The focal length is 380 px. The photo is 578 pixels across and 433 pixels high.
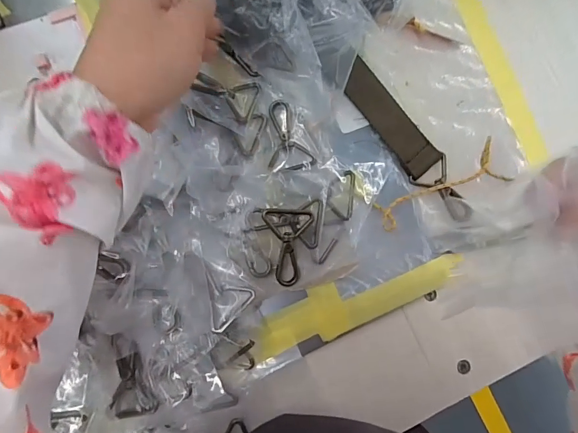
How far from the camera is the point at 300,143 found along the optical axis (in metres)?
0.326

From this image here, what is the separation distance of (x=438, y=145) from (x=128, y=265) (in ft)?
0.934

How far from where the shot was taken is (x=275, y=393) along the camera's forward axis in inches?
12.26

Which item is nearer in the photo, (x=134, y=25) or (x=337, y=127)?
(x=134, y=25)

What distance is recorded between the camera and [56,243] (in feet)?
0.533

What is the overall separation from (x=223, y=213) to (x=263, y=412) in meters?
0.165

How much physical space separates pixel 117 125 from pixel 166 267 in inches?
5.61

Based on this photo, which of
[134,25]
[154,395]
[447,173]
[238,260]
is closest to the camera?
[134,25]

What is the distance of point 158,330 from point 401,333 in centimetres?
20.1

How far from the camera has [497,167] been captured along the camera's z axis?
33.8cm

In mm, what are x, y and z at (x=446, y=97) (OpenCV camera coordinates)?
(149, -113, 359)

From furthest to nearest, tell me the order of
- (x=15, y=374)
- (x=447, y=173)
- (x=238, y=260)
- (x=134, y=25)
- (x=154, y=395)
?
(x=447, y=173) > (x=238, y=260) > (x=154, y=395) > (x=134, y=25) > (x=15, y=374)

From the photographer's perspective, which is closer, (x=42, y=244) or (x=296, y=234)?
(x=42, y=244)

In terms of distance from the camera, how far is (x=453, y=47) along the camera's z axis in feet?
1.188

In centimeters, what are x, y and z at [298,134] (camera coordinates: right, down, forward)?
(0.8, -7.1, 32.7)

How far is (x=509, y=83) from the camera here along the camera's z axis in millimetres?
368

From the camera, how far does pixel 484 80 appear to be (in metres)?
0.364

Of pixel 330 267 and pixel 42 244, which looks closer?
pixel 42 244

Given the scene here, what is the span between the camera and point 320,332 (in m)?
0.324

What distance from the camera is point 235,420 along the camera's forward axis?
300 mm

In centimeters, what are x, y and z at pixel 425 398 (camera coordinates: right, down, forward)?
(11.6, 15.6, 32.3)

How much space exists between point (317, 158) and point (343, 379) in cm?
19.1

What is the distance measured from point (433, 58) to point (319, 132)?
13.8 cm
